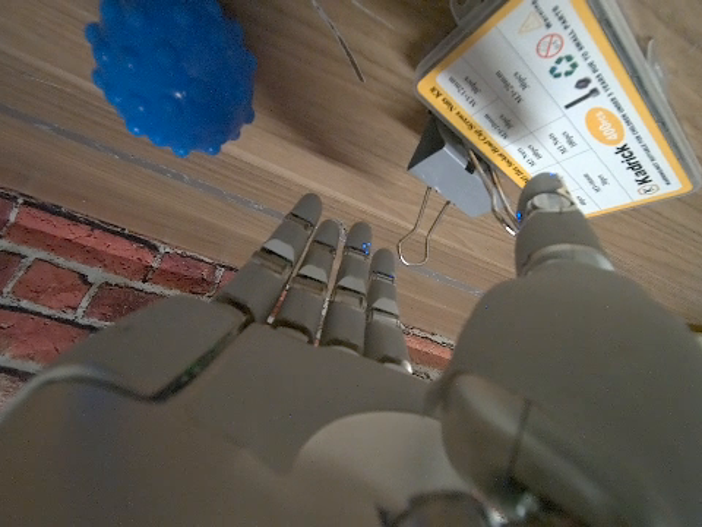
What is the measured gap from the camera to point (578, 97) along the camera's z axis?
0.123 metres

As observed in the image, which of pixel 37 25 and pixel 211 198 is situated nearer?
pixel 37 25

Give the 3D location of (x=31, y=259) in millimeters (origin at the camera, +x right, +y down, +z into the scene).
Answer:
(-454, -4, 489)

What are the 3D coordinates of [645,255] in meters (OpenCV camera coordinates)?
(0.211, -0.005, 0.221)

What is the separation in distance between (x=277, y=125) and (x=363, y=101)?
0.205 ft

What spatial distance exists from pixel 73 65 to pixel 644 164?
0.309 meters

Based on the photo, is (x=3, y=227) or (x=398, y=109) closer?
(x=398, y=109)

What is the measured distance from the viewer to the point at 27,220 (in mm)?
502

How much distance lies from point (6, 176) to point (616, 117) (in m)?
0.619

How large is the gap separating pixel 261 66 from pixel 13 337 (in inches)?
20.58

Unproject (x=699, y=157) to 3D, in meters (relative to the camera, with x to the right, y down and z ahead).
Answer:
(0.159, -0.045, 0.141)

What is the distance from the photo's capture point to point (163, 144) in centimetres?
14.6

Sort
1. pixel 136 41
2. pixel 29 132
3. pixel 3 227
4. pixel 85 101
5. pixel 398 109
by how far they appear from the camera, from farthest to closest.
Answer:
pixel 3 227 → pixel 29 132 → pixel 85 101 → pixel 398 109 → pixel 136 41

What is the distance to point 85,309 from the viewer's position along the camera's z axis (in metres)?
0.480

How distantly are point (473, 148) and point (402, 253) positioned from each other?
0.575ft

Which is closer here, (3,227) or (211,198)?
(211,198)

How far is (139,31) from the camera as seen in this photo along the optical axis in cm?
12.0

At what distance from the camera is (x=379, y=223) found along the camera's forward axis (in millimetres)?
282

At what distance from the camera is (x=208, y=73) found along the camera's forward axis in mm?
132

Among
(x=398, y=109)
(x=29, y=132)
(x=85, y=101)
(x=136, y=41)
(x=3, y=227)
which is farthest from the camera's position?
(x=3, y=227)

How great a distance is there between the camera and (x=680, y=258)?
213 millimetres

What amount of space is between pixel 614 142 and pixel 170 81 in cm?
18.0

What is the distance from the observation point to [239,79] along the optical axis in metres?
0.142
